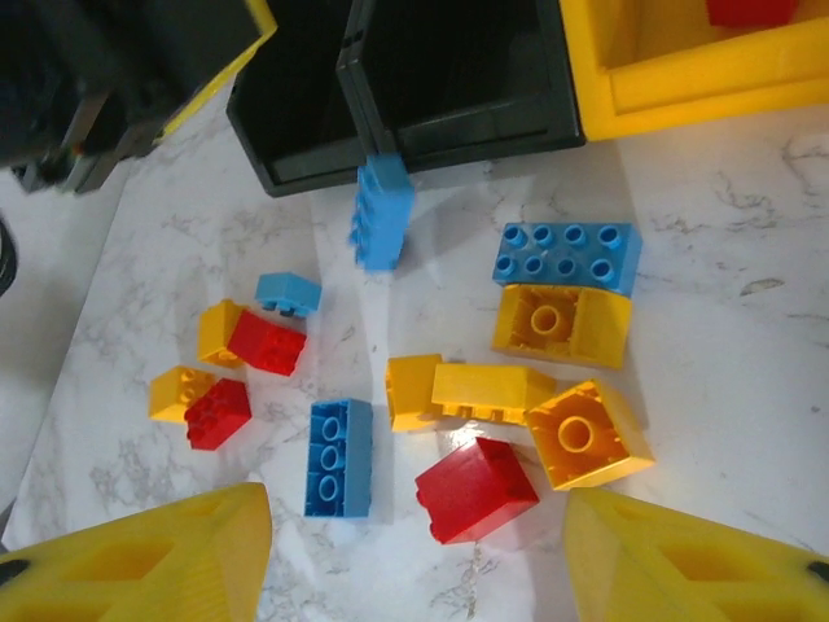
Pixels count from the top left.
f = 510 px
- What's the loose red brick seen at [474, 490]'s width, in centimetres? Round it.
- ~5 centimeters.
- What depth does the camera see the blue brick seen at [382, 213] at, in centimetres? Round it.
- ~28 centimeters.
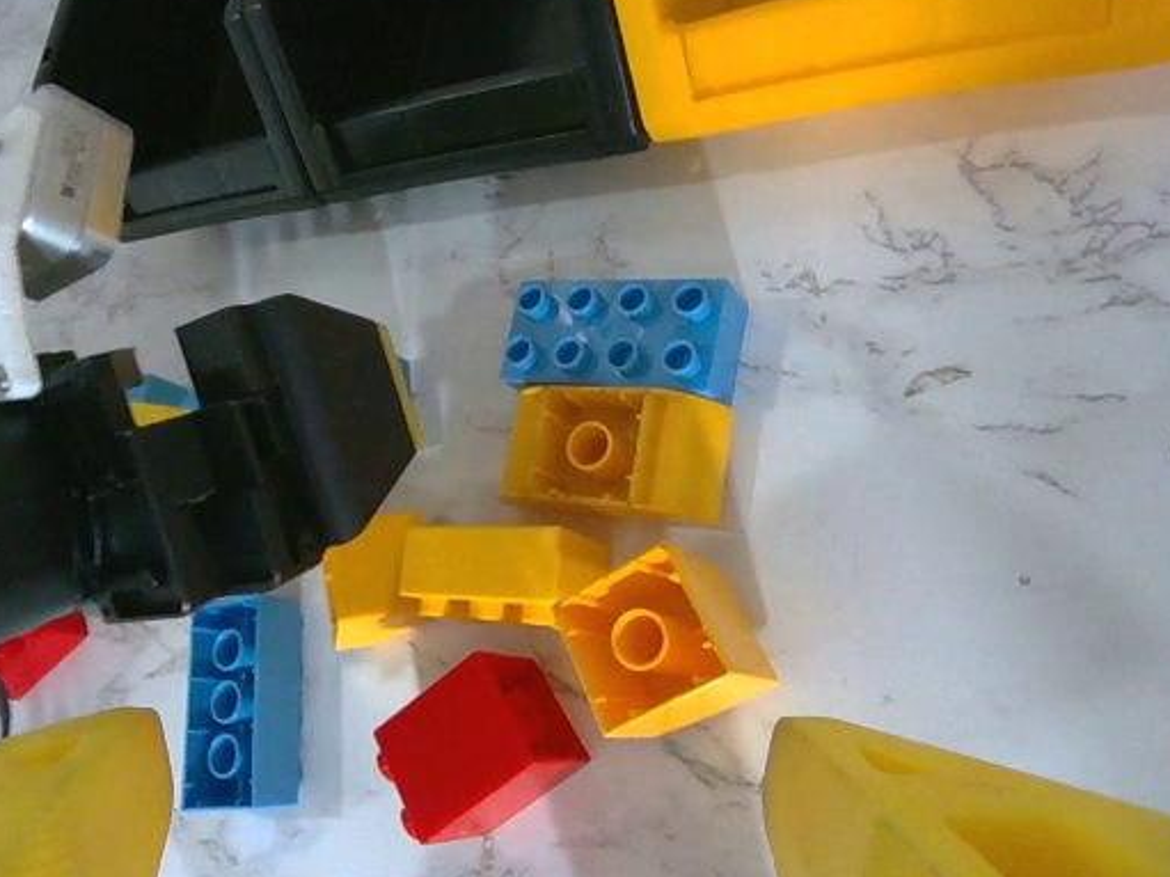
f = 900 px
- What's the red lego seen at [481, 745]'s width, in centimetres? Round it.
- ~5 centimeters.
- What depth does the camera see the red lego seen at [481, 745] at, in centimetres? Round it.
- ~22 centimeters.
